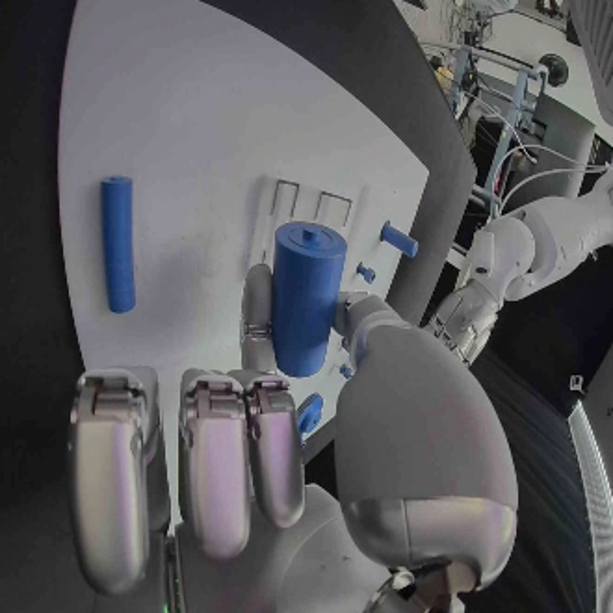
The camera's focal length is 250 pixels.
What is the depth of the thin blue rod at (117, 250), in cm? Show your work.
Actual size ≈ 5.0 cm
Edge pixels: (116, 177), (119, 312)
Size in pixels = √((119 - 116)² + (312 - 177)²) = 135 px
Depth = focal length · actual size / size in pixels = 250 · 5.0 / 135 = 9.3 cm
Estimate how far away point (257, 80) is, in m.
0.106
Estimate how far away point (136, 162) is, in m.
0.087
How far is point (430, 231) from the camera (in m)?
0.412
